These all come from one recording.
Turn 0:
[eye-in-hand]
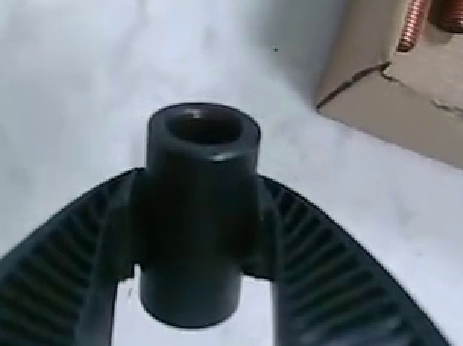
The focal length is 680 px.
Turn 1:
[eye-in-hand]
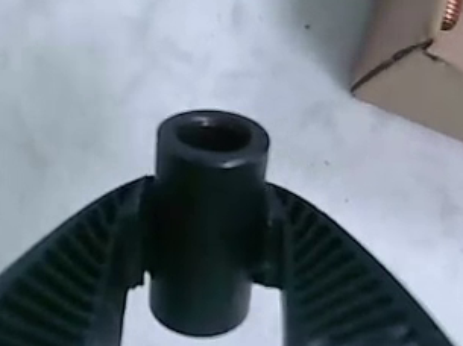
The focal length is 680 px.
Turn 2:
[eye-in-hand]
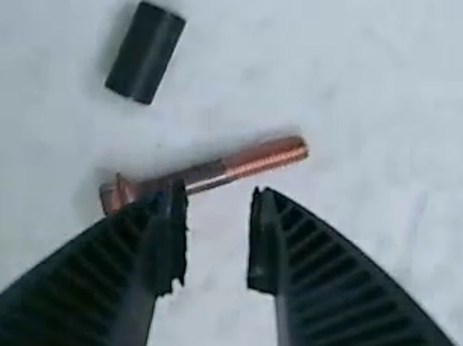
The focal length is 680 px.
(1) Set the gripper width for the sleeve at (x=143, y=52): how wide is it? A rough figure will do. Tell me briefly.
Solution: Approximately 2 centimeters.
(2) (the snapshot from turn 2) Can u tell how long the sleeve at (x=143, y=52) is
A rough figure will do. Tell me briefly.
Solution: 3 centimeters.
